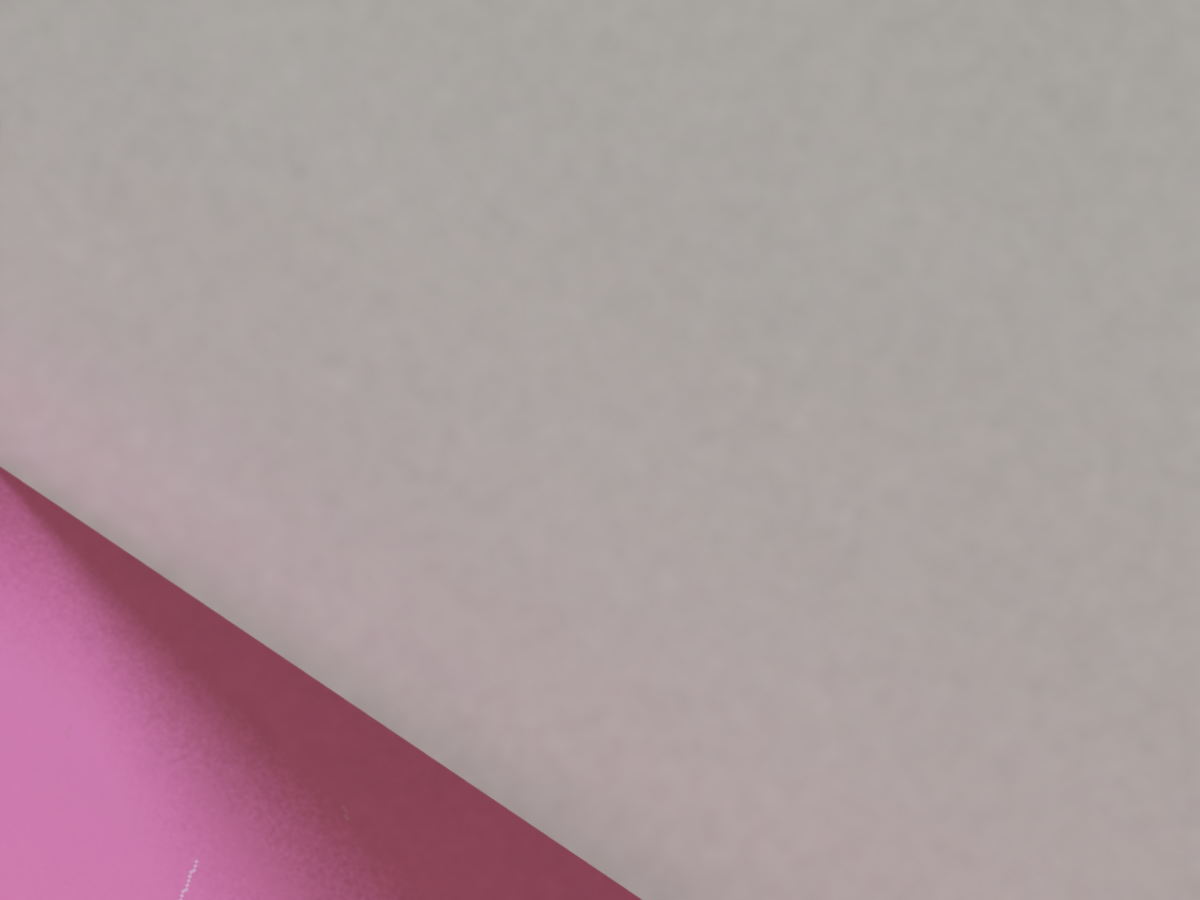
Looking at the spot at pixel (562, 321) and the spot at pixel (456, 891), the one further back is the spot at pixel (456, 891).
The spot at pixel (1123, 299) lies at roughly 23.9 cm from the camera.
The camera sees the spot at pixel (105, 412) at a depth of 39.3 cm.
The spot at pixel (1055, 795) is at a depth of 30.5 cm.
The camera is separated from the spot at pixel (163, 798) by 40.4 cm.
From the look of it, the spot at pixel (1193, 438) is 24.6 cm from the camera.
